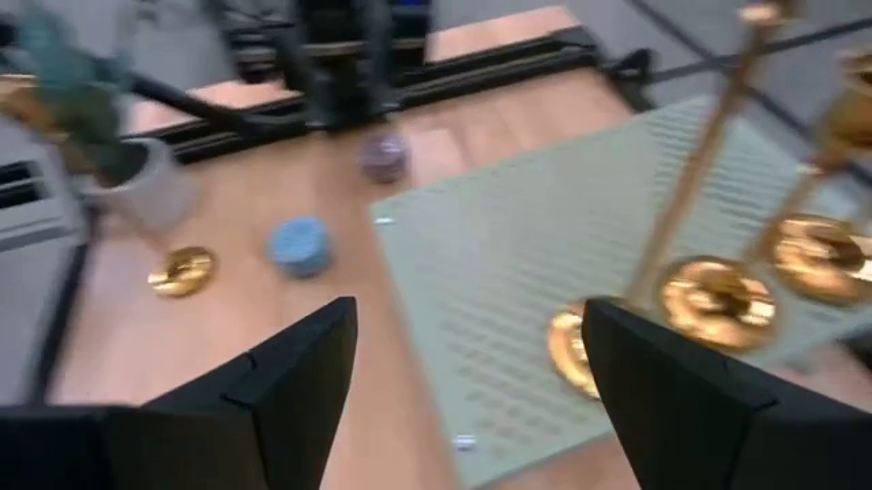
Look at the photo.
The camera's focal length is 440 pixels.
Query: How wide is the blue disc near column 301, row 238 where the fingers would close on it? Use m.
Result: 0.061 m
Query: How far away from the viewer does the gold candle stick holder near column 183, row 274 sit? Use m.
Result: 0.493 m
